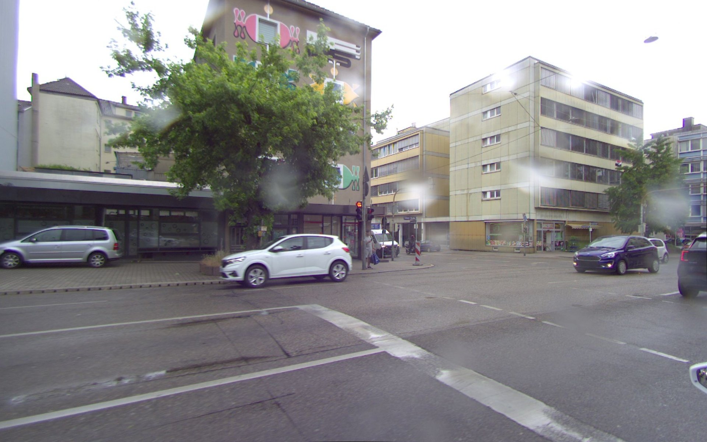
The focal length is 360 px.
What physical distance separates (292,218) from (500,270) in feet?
44.0

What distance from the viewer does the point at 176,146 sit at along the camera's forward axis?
12.0 meters

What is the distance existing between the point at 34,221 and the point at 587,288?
21640 millimetres

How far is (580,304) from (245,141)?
1164 centimetres

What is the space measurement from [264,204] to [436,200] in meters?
40.8

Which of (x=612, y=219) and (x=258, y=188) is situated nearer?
(x=258, y=188)

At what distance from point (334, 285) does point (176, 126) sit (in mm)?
7233

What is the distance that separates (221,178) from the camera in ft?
44.5

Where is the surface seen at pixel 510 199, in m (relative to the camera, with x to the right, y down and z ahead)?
(16.49, -2.44, 38.69)

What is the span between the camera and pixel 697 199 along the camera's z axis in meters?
47.7

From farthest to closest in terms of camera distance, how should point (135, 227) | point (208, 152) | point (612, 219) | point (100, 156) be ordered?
point (100, 156), point (612, 219), point (135, 227), point (208, 152)

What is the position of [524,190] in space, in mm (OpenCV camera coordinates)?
(17335, -3216, 37322)

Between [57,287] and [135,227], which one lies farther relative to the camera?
[135,227]

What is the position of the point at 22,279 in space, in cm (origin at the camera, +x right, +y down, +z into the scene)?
(-988, 159, 1073)

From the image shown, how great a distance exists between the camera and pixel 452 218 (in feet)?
151

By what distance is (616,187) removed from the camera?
40.3 metres

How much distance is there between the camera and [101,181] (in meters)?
18.1

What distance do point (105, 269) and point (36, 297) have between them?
5881mm

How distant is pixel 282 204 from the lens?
48.3 feet

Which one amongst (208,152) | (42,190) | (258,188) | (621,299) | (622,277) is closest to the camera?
(621,299)

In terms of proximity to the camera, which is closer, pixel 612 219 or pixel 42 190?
pixel 42 190

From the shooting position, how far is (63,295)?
8.42 meters

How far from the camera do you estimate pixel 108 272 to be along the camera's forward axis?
1260 cm
